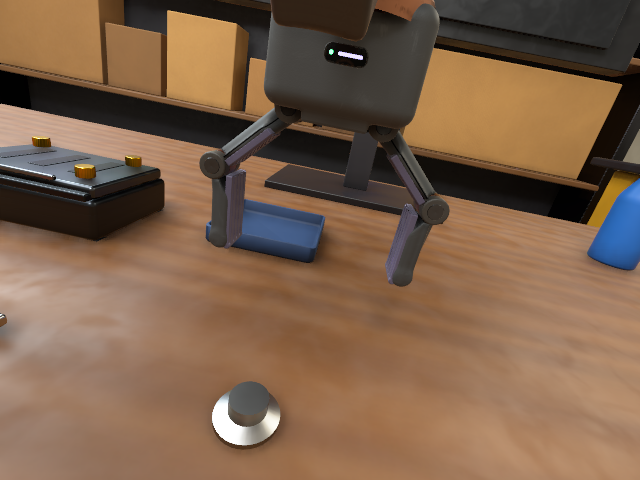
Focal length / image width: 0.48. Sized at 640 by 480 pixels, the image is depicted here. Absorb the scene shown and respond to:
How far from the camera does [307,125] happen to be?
2.15 m

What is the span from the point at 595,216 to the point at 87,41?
317.0 centimetres

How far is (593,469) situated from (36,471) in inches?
10.56

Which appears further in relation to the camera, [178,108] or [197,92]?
[178,108]

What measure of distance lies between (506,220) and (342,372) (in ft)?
2.22

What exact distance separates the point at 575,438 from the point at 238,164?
0.856 ft

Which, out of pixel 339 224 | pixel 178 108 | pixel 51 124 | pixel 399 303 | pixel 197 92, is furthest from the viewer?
pixel 178 108

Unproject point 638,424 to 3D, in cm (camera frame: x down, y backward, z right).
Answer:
(12.2, -21.3, 21.1)

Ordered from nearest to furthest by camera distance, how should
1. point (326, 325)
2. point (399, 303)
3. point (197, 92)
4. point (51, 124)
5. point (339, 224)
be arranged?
point (326, 325), point (399, 303), point (339, 224), point (51, 124), point (197, 92)

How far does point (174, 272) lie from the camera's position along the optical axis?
10.95 inches

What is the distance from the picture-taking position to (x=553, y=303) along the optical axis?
1.194ft

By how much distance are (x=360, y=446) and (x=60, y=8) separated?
2993 mm

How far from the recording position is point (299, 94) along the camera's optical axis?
5.68 inches

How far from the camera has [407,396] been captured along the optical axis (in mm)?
198

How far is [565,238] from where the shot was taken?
674 millimetres

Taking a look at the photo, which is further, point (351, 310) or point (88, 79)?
point (88, 79)

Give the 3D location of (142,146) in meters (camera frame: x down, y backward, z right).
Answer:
(-0.215, -0.738, -0.408)

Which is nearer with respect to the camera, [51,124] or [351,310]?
[351,310]

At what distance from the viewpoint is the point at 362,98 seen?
0.466ft

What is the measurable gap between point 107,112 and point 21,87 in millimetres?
650

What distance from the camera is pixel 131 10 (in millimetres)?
2260

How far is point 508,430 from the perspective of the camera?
18.9cm

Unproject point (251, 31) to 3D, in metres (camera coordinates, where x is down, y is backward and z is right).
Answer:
(-1.448, -2.228, -0.476)
